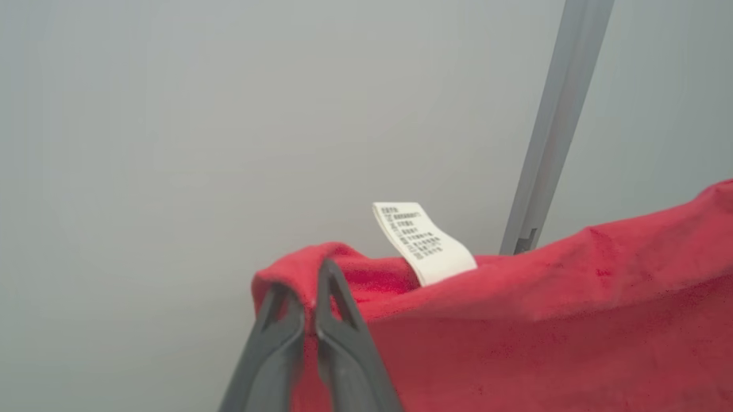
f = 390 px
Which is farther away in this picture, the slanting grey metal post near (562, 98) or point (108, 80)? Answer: The slanting grey metal post near (562, 98).
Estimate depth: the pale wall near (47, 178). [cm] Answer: 28.6 centimeters.
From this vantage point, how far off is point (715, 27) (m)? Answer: 0.518 meters.
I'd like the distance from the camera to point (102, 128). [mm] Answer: 290 millimeters.
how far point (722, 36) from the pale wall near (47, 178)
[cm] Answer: 76.4 centimeters.
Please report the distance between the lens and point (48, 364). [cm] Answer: 34.7 centimeters.
